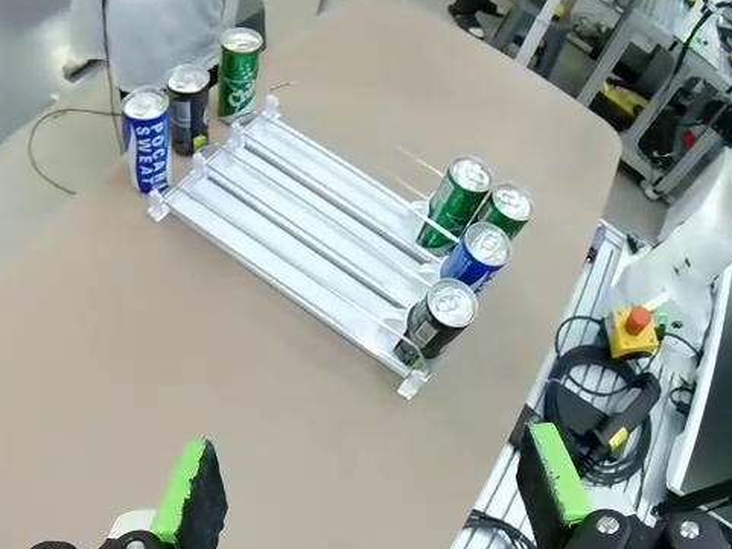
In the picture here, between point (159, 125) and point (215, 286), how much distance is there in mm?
192

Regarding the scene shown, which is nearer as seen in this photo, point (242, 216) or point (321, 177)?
point (242, 216)

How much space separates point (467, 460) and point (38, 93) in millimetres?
2085

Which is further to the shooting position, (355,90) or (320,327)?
(355,90)

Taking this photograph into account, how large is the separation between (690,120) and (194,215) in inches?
98.02

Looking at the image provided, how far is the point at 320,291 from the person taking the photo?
0.627m

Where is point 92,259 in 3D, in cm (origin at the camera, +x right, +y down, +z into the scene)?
(-31.4, -1.9, 58.1)

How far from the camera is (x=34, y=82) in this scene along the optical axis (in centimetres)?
184.5

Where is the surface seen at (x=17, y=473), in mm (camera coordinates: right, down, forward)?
(-343, 197, 445)

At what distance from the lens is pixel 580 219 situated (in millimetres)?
816

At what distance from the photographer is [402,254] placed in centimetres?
68.5

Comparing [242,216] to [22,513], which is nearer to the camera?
[22,513]

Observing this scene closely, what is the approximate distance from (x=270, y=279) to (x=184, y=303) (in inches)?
3.96

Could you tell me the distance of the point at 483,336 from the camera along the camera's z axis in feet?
2.175

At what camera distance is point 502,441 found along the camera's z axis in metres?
0.600

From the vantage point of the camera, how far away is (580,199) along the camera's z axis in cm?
84.0

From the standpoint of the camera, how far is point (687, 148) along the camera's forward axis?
7.379 feet

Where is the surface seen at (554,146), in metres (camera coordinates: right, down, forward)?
(0.324, -0.219, 0.892)

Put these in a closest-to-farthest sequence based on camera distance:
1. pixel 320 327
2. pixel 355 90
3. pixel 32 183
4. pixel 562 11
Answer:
pixel 320 327, pixel 355 90, pixel 32 183, pixel 562 11

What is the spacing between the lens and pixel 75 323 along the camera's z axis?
0.538 meters

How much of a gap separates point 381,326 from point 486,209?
6.97 inches

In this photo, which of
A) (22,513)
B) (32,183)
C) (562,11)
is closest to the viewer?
(22,513)

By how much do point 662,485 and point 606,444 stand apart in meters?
0.174
